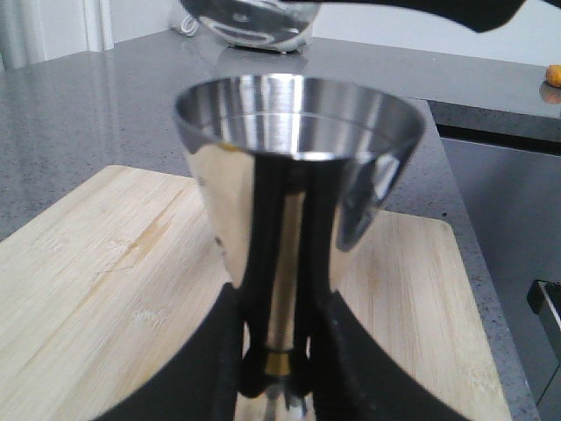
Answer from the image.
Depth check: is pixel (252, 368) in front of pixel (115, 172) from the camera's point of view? Yes
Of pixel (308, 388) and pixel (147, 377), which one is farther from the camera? Pixel (147, 377)
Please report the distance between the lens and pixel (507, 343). 9.8 inches
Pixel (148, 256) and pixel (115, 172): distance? 4.7 inches
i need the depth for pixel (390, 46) 48.8 inches
